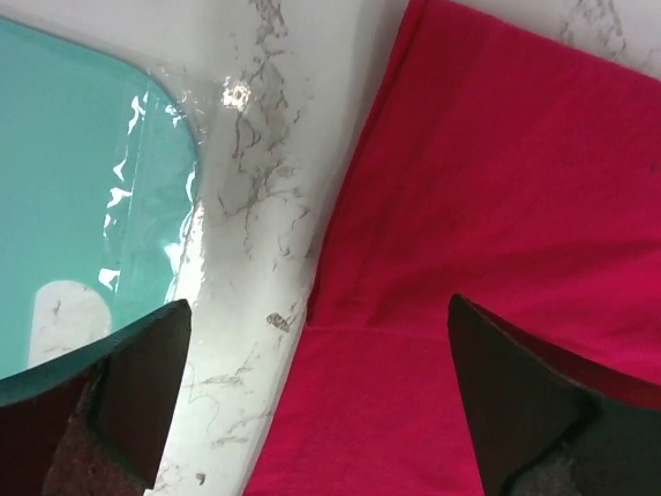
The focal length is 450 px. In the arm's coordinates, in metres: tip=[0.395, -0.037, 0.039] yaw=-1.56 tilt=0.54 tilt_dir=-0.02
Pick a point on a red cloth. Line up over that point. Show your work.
Red cloth: at (515, 182)
Where the gripper would land: (317, 285)
Gap right in the picture ≈ 0.068 m
Gap up in the picture ≈ 0.039 m
Picture right, in the arm's axes = (cos(yaw), sin(yaw)) = (cos(-1.56), sin(-1.56)) = (0.011, -1.000)
Picture up, in the arm's axes = (-sin(yaw), cos(yaw)) = (1.000, 0.011)
Move = gap right * picture right + gap up * picture up = 0.068 * (0.011, -1.000) + 0.039 * (1.000, 0.011) = (0.040, -0.068) m
New position = tip + move = (0.395, -0.037) + (0.040, -0.068) = (0.435, -0.105) m
Length of the move = sqrt(0.040^2 + (-0.068)^2) = 0.079 m
Lined up to begin with (within 0.02 m)? 0.079 >= 0.02, so no
